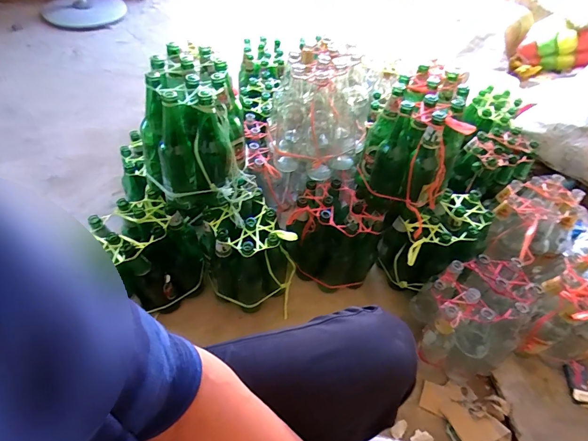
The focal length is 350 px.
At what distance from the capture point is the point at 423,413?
32.59 inches

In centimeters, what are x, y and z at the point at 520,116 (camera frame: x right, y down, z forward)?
(82.0, -37.5, 128.0)

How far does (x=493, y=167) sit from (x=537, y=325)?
417 millimetres

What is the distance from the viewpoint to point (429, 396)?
0.85 meters

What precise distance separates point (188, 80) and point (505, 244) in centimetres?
87.8

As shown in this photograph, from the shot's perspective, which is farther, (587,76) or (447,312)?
(587,76)

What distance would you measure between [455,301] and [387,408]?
1.405ft

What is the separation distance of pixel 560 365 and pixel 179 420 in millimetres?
968

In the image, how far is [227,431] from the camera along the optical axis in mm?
320

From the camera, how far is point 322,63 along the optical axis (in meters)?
0.77

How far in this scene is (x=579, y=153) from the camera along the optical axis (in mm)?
1167

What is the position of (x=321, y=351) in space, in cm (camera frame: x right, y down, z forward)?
(3.0, 14.3, 38.7)

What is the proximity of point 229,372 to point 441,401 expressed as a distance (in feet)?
2.33

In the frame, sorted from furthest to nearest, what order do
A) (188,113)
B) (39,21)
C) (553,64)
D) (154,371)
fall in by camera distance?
1. (39,21)
2. (553,64)
3. (188,113)
4. (154,371)

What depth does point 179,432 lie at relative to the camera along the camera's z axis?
31.2cm

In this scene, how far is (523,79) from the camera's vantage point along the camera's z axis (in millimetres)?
1570

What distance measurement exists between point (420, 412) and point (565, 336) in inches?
14.82

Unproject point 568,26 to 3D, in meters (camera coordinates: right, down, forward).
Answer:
(1.166, -0.826, 1.504)

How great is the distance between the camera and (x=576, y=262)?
2.612 feet

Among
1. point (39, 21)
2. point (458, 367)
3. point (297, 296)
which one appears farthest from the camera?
point (39, 21)

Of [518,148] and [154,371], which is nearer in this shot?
[154,371]

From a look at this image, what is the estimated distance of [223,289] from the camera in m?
0.91

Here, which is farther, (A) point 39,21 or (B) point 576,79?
(A) point 39,21
